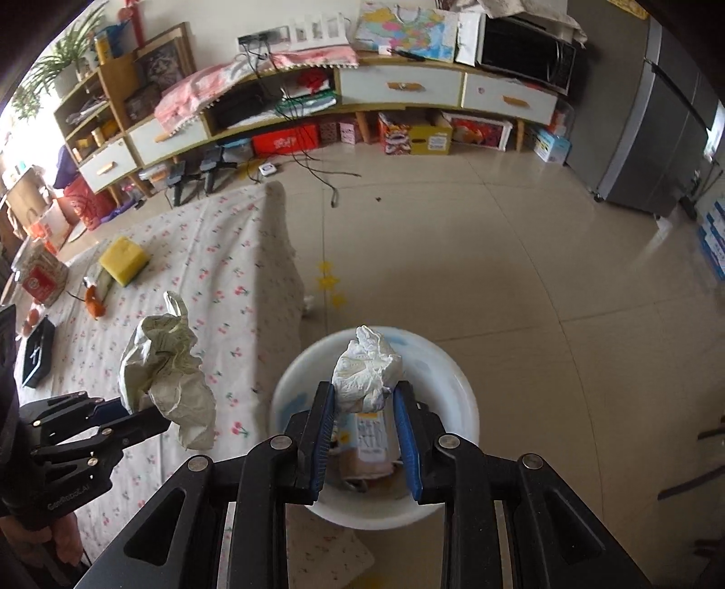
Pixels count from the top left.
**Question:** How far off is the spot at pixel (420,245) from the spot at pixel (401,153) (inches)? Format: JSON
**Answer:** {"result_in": 20.4}

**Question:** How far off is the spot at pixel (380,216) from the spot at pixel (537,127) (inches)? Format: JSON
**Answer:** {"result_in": 42.3}

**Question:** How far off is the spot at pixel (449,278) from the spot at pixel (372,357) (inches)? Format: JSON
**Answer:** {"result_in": 23.5}

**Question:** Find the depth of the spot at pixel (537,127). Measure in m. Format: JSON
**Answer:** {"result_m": 0.960}

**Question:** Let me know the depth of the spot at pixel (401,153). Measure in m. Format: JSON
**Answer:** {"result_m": 0.963}

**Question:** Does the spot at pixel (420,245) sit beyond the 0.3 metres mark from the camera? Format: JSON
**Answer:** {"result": true}

